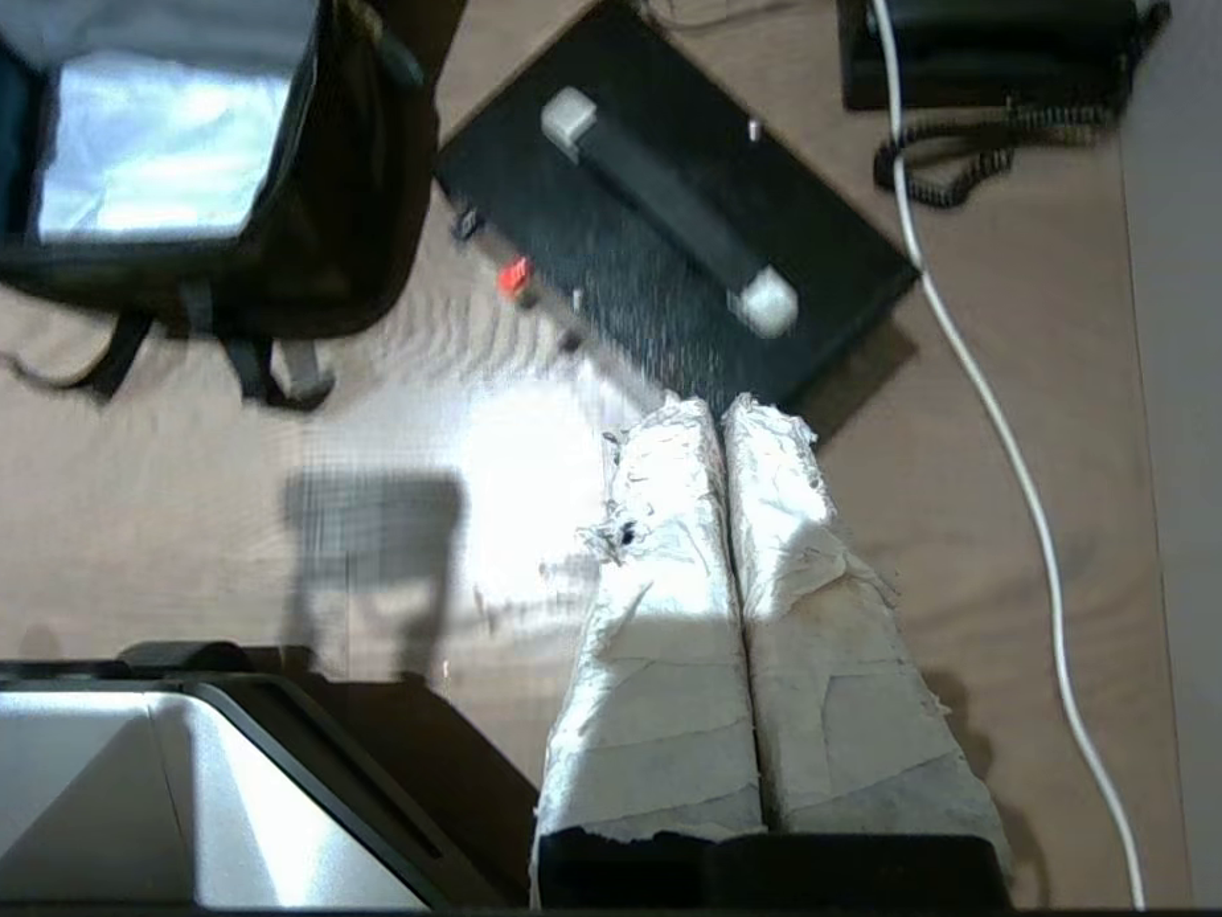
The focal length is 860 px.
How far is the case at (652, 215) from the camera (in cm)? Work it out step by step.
Real span ≈ 27.1 cm
Opposite edges: (505, 85), (828, 372)
Apparent span = √((828 − 505)² + (372 − 85)²) = 432 px
Depth = focal length × real span / apparent span = 860 × 27.1 / 432 = 53.9 cm
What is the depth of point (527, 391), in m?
0.658
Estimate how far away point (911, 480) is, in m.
0.637
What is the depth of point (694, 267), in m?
0.507
